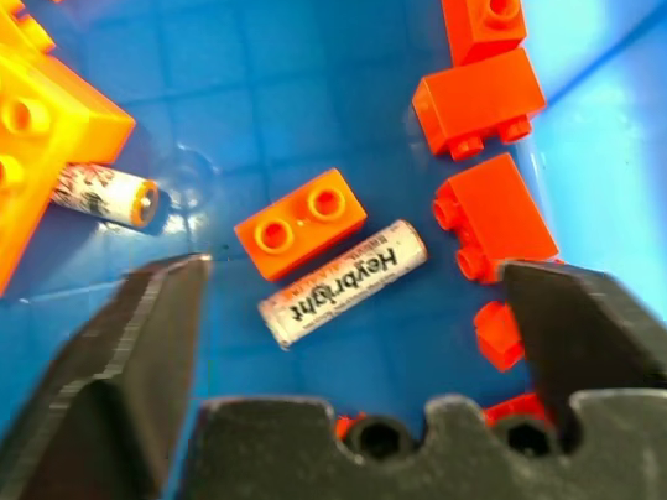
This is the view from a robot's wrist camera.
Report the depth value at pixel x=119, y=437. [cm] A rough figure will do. Around 6 centimetres
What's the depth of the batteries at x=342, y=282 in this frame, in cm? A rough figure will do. Around 13 centimetres
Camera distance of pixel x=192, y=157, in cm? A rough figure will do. Around 15 centimetres
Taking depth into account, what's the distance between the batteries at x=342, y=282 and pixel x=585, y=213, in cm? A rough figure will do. Around 8 centimetres
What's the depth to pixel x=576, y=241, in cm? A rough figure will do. Around 14 centimetres
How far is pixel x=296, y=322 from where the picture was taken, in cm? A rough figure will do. Around 13 centimetres
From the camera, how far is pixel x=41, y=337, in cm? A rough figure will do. Around 14 centimetres
